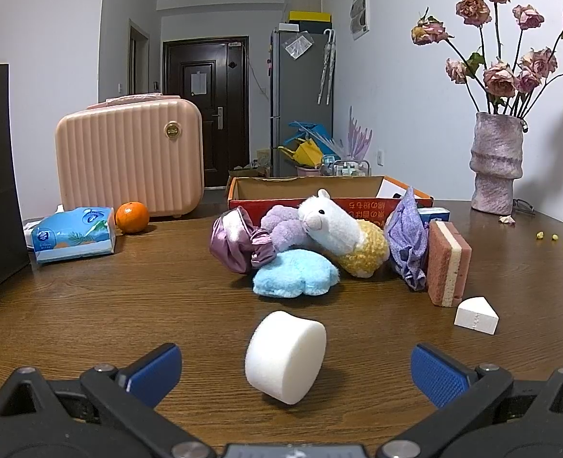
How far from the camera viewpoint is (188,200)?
2.277ft

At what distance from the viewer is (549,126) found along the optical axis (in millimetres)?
752

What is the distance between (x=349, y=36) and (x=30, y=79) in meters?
2.650

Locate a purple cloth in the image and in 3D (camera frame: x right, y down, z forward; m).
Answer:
(407, 239), at (0.149, 0.011, 0.412)

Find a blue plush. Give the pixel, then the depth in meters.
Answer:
[296,273], 0.375 meters

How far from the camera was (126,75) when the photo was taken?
3170 millimetres

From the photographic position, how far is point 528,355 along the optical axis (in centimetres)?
26.2

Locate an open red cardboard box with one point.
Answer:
(328, 193)

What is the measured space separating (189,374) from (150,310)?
0.123 metres

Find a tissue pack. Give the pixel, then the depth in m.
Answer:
(74, 234), 0.488 m

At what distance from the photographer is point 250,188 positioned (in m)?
0.751

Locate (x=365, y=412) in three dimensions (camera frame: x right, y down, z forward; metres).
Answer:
(0.058, 0.127, 0.223)

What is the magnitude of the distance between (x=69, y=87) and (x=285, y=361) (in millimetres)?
3067

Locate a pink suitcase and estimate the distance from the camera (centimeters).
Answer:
(131, 167), 65.7 centimeters

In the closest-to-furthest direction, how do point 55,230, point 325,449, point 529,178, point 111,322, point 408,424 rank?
point 325,449 → point 408,424 → point 111,322 → point 55,230 → point 529,178

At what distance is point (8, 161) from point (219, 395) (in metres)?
0.478

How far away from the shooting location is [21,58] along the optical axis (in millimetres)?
2236

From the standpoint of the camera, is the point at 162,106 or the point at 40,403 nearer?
the point at 40,403

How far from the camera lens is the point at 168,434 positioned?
2.44 inches

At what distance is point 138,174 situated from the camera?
66.3 centimetres

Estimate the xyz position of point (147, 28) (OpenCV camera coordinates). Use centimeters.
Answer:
(-163.5, -245.5, 369.5)

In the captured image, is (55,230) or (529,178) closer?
(55,230)

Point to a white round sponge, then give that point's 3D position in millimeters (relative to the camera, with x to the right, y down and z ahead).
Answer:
(286, 356), at (3, 77, 211)
